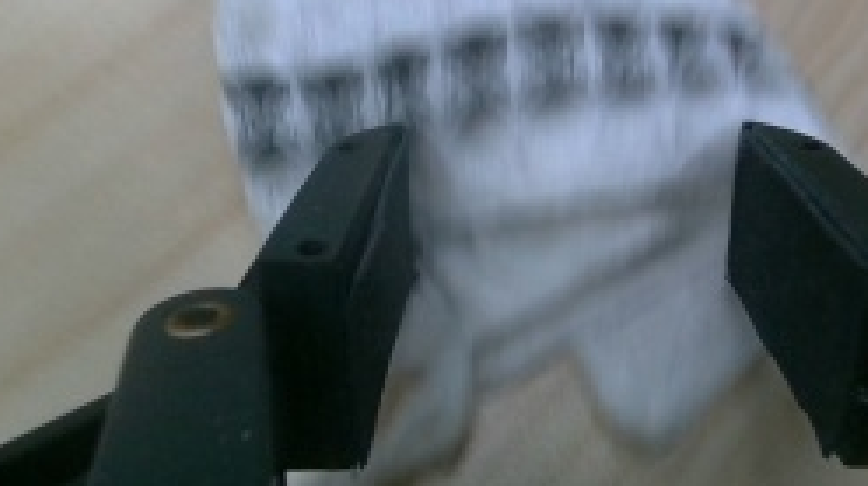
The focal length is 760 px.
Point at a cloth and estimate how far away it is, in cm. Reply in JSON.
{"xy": [495, 68], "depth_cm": 11.8}
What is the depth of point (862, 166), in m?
0.130
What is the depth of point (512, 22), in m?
0.124
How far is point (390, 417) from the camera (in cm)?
10.8
